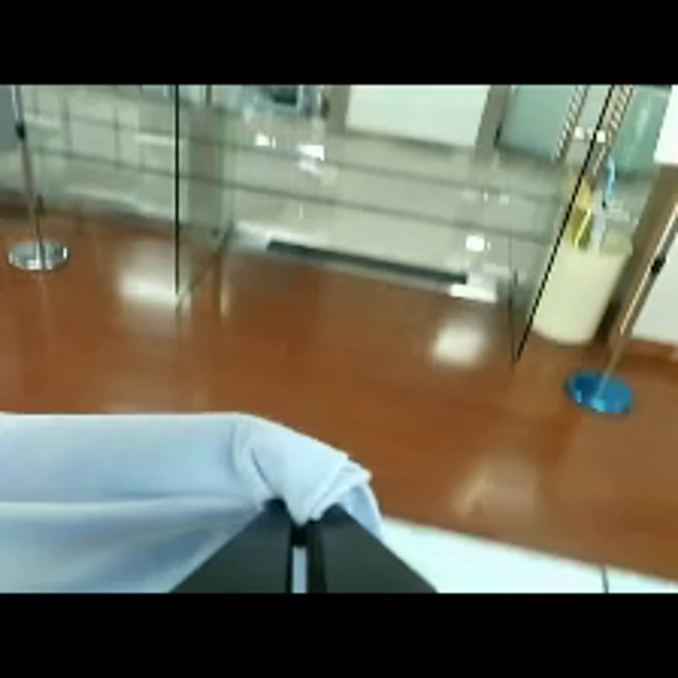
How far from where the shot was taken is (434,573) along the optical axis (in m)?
0.871
